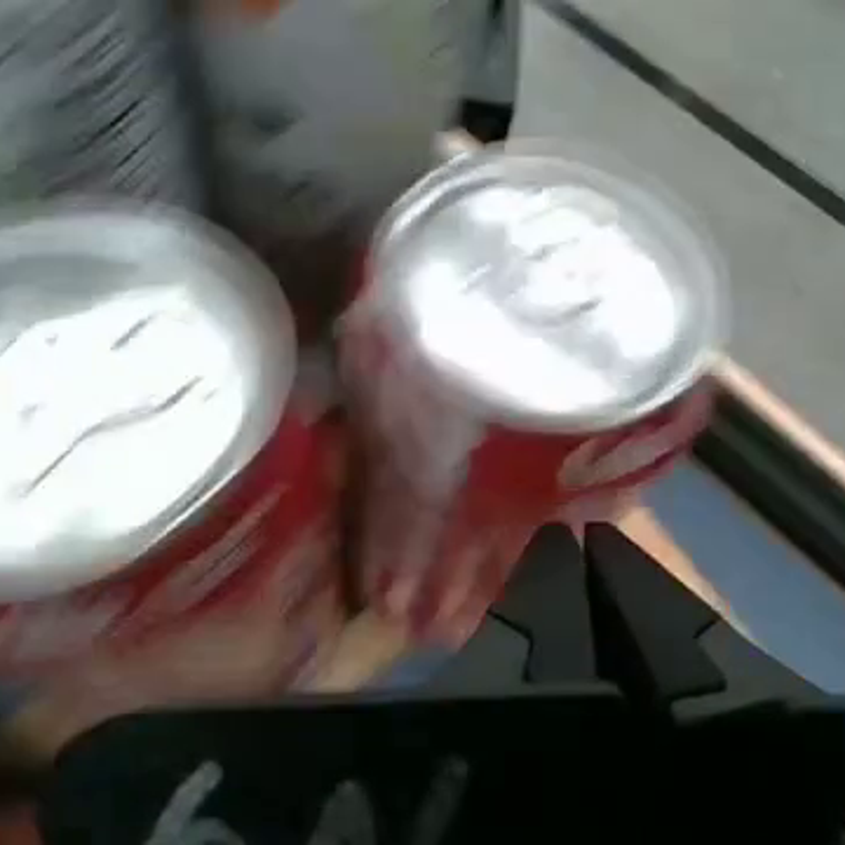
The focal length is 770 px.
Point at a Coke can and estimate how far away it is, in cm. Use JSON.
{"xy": [64, 496], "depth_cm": 8.9}
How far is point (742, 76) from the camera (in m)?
1.651
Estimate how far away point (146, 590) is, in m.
0.094
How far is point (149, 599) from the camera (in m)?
0.095
